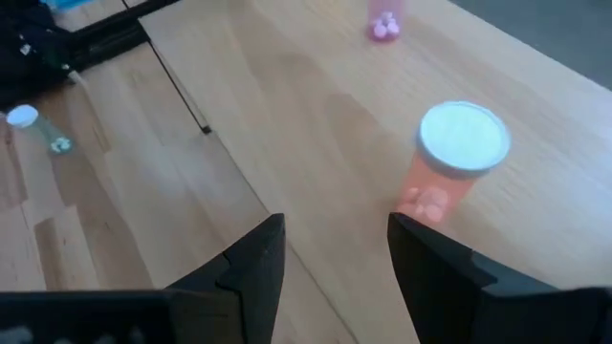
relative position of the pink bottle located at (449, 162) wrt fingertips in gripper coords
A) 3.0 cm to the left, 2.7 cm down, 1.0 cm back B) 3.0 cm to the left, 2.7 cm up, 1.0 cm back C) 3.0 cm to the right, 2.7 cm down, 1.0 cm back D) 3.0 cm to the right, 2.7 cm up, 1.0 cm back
D
